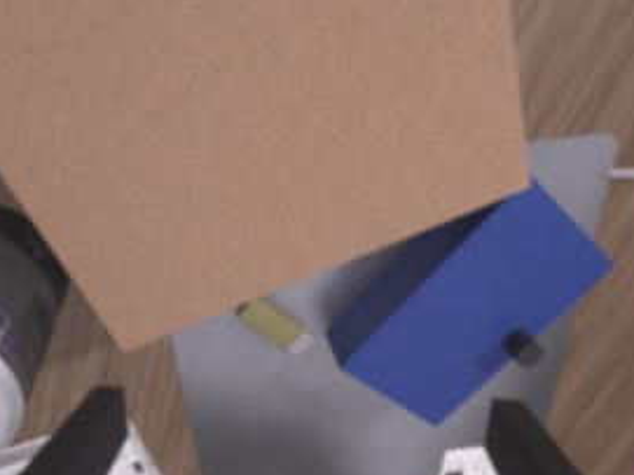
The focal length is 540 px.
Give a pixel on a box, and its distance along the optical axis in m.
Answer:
(242, 76), 0.219 m

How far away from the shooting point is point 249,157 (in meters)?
0.233

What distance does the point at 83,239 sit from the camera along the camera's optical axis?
0.756 feet

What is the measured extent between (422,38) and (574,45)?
0.116 m

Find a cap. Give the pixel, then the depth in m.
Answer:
[522,347], 0.306 m

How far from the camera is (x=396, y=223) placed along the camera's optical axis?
26.1 centimetres

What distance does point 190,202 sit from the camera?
0.235 metres

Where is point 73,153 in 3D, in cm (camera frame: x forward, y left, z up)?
(21.6, 9.7, 3.3)

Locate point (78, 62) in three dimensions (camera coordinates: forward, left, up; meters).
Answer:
(0.204, 0.088, 0.063)

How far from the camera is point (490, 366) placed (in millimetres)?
328

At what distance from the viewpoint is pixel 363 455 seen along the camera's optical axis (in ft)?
1.287

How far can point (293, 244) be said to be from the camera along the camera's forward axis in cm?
25.4

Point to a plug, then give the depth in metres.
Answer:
(274, 324), 0.316 metres

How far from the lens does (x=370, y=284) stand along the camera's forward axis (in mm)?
329
